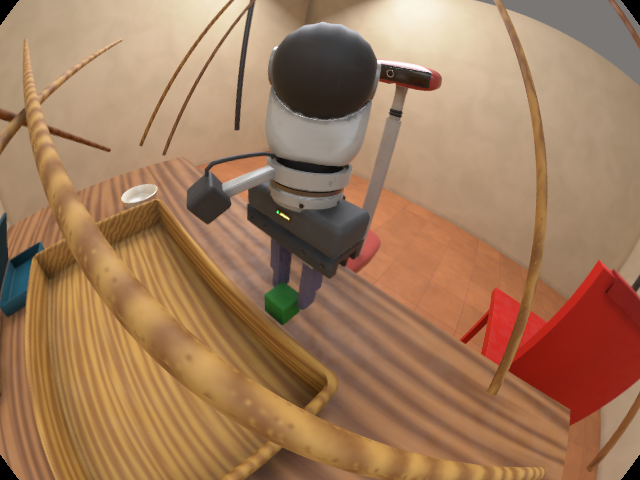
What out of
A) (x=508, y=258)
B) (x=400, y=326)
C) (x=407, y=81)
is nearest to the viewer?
(x=400, y=326)

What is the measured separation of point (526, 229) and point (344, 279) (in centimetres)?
265.6

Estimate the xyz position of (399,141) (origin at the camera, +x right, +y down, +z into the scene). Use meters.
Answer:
(0.956, -1.185, 2.510)

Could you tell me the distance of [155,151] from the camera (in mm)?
2078

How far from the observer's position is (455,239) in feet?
7.108

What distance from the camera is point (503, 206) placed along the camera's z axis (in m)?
1.969

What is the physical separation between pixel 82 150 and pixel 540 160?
3046 millimetres

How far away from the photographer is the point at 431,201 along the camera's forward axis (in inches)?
100.25

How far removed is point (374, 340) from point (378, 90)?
292.3cm

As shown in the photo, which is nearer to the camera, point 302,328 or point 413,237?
point 302,328

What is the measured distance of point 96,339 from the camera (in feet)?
0.675

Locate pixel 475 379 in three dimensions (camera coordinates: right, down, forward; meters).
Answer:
(0.258, 0.231, 0.275)

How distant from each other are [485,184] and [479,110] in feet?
2.652

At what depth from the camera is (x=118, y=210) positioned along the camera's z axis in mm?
475

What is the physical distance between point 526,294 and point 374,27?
3.256 metres

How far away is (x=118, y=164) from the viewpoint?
1770 millimetres

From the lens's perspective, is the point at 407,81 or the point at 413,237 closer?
the point at 407,81

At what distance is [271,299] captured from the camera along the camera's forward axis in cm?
24.8

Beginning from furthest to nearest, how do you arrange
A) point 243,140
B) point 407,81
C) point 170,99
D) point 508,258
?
point 243,140
point 508,258
point 170,99
point 407,81

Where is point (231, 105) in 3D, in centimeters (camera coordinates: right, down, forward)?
(-115.9, -176.1, 253.6)

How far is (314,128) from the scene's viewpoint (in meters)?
0.148

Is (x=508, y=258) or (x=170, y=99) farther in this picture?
(x=508, y=258)

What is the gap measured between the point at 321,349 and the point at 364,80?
1.044ft
